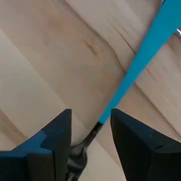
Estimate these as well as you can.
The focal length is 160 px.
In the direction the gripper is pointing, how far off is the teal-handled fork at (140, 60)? I'd say 3.4 cm.
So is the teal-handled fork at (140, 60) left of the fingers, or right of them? From what I can see, right.
